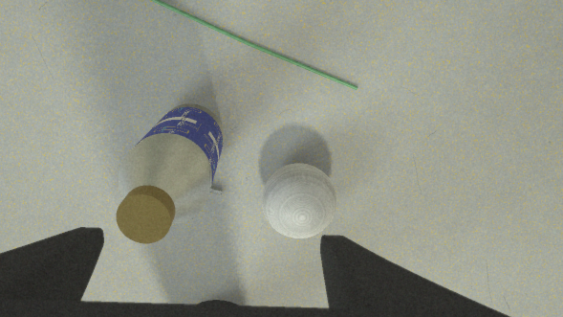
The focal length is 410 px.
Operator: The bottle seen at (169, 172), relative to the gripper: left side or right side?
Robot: Left.
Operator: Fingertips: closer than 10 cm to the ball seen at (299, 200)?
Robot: No.
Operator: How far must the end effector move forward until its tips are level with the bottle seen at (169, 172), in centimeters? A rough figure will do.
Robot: 13 cm.
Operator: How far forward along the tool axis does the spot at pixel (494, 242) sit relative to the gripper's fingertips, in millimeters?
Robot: 262 mm.
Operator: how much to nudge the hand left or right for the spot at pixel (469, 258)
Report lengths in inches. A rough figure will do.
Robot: 9 in right.
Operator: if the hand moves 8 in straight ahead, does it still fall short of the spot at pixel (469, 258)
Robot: Yes.
